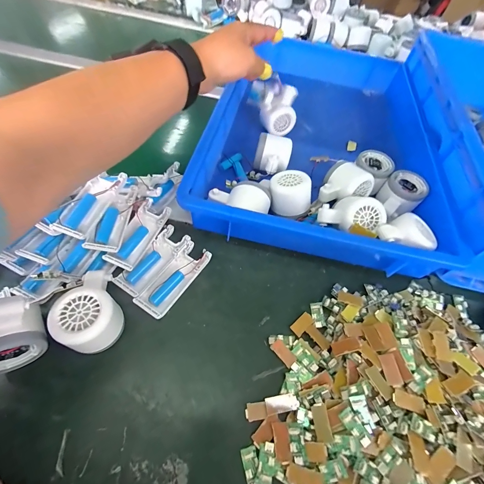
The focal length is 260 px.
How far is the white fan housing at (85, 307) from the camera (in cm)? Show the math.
Endpoints: (48, 331), (107, 279)
Physical size ≈ 8.5 cm
Apparent size = √((107 − 48)² + (331 − 279)²) = 79 px
Distance = focal length × physical size / apparent size = 260 × 8.5 / 79 = 28.0 cm
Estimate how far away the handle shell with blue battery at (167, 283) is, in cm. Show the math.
Endpoints: (205, 249), (145, 311)
Physical size ≈ 11.0 cm
Apparent size = √((205 − 145)² + (311 − 249)²) = 86 px
Distance = focal length × physical size / apparent size = 260 × 11.0 / 86 = 33.3 cm
